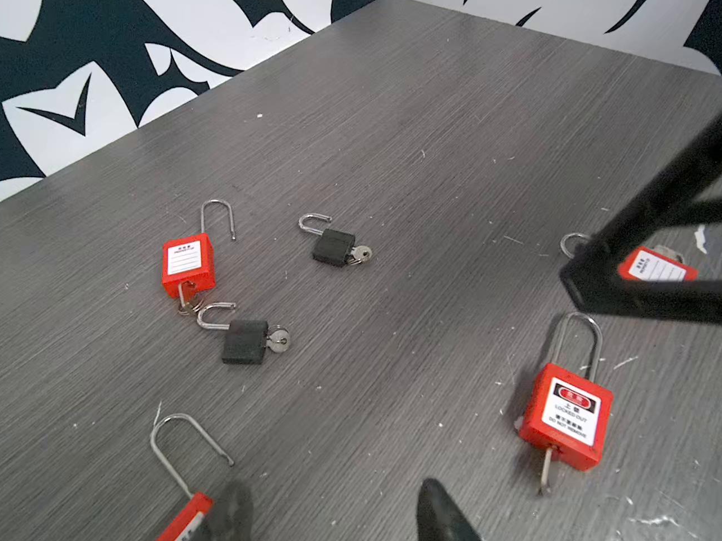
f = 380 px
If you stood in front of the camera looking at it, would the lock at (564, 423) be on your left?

Yes.

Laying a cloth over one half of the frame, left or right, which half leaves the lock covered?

Right.

